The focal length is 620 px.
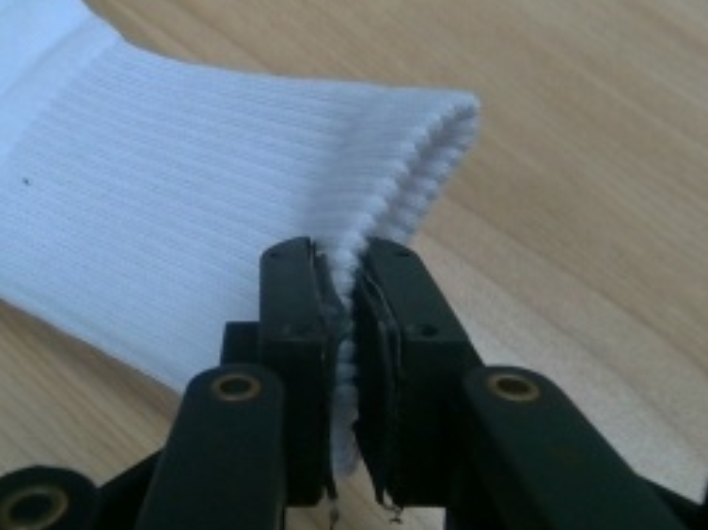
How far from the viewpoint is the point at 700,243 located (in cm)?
15.3

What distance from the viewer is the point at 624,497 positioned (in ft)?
0.187

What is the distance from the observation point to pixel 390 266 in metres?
0.092

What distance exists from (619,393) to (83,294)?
0.114 metres

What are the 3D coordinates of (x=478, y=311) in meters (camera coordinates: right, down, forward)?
(0.028, 0.011, 0.147)

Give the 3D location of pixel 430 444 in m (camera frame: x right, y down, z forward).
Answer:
(0.009, 0.022, 0.078)

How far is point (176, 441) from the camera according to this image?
0.060m

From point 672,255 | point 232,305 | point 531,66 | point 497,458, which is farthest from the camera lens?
point 531,66

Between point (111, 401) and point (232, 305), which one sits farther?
point (111, 401)

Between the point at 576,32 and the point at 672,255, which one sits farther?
the point at 576,32

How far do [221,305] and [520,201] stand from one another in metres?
0.087

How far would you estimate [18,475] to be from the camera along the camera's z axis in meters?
0.055

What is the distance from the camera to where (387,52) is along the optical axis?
0.176 metres

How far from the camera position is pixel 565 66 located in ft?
0.569

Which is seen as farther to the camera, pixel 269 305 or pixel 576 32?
pixel 576 32

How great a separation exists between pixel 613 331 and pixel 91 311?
0.113 m

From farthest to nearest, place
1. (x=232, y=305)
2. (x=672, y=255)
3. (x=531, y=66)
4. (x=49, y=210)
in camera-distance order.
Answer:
1. (x=531, y=66)
2. (x=672, y=255)
3. (x=49, y=210)
4. (x=232, y=305)

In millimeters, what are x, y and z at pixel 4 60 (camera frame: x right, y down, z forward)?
(-96, -56, 157)

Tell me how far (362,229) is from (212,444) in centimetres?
4.6

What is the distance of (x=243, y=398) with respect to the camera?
6.7 centimetres

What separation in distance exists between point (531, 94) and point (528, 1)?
0.108 feet

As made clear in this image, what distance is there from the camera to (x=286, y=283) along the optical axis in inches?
3.39
